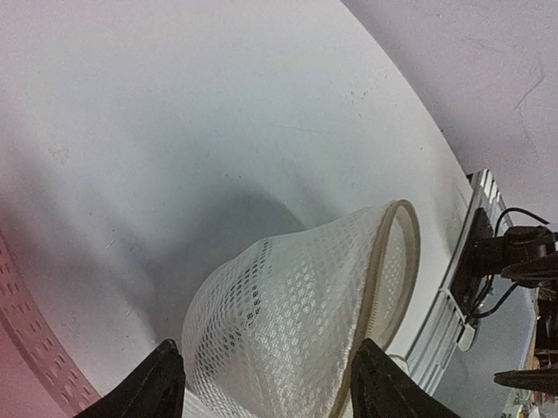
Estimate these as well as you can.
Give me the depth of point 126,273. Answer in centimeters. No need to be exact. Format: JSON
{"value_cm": 21}
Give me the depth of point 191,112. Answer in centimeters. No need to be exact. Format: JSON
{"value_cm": 26}
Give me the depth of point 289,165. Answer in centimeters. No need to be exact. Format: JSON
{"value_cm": 30}
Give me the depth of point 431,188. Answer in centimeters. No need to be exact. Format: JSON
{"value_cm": 41}
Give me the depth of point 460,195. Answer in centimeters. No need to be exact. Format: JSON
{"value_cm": 46}
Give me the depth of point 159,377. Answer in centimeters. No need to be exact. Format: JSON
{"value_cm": 7}
